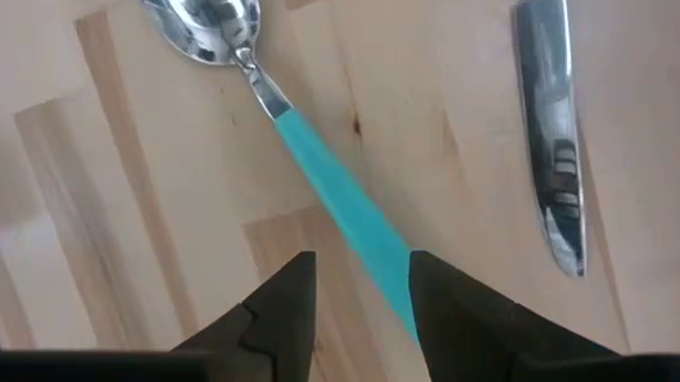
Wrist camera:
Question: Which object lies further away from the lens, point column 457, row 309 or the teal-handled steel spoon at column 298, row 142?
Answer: teal-handled steel spoon at column 298, row 142

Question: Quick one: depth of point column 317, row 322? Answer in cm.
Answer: 16.9

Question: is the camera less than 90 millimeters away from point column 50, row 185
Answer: nope

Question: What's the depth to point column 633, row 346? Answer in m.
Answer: 0.156

